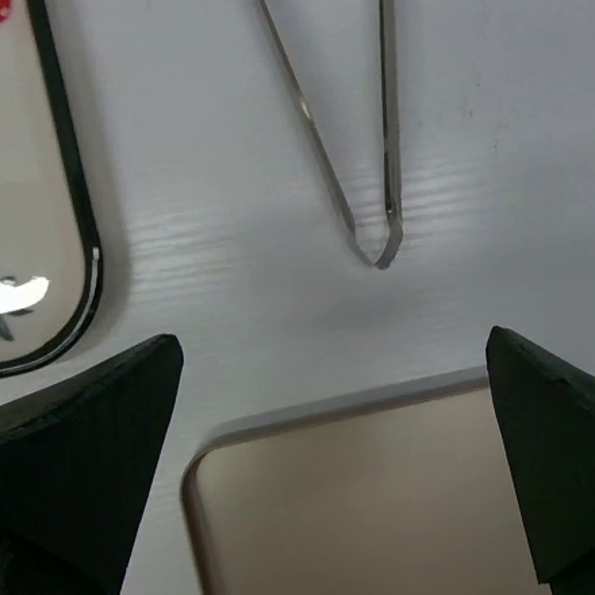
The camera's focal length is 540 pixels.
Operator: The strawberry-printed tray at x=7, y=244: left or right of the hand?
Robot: From what I can see, left.
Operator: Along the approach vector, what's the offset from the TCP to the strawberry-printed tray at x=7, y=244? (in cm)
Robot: The strawberry-printed tray at x=7, y=244: 7.4 cm.
